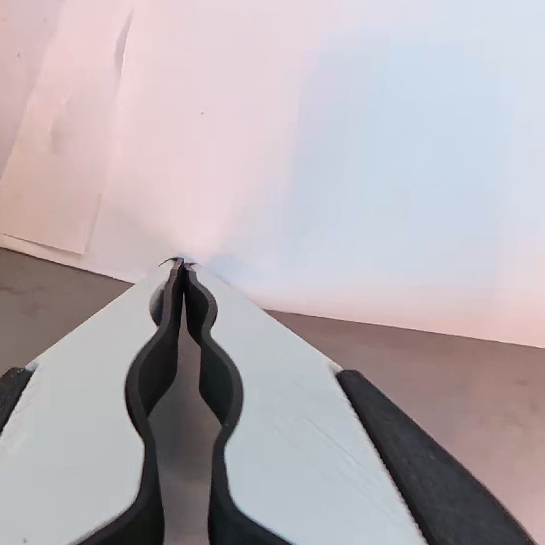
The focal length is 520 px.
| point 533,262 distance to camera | 157 mm. |
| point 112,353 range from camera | 95 mm. |
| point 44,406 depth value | 81 mm. |
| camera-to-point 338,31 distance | 157 mm. |
